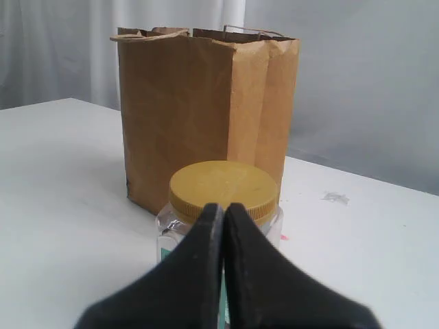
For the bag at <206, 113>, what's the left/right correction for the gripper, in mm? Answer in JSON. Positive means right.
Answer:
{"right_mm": -12}
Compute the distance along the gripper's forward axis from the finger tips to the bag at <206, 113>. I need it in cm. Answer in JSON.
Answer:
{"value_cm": 28.1}
